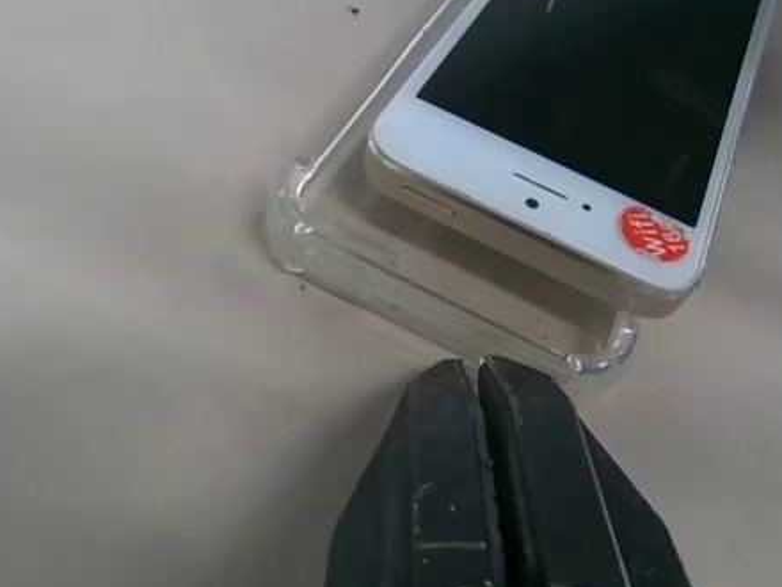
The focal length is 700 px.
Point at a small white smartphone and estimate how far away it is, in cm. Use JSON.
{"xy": [564, 127], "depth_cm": 11.8}
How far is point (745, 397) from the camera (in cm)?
11.8
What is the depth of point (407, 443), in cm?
7.2
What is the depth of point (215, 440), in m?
0.10
